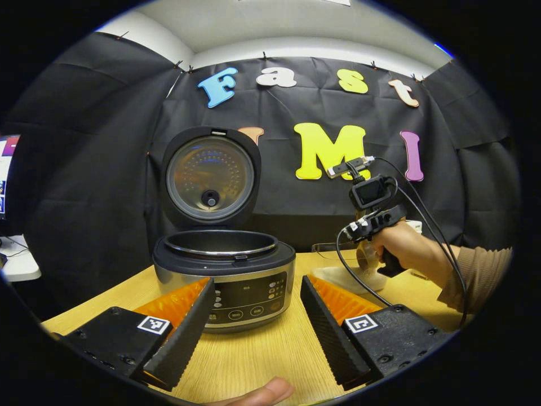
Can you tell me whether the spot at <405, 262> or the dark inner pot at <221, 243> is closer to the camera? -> The spot at <405, 262>
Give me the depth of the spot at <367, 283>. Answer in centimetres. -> Approximately 30.2 cm
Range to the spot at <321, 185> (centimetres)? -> Approximately 69.9 cm
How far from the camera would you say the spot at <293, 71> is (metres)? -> Approximately 0.749 m
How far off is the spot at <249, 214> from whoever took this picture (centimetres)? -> Approximately 41.1 cm
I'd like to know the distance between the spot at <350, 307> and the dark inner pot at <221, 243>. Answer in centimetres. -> Approximately 30.2 cm
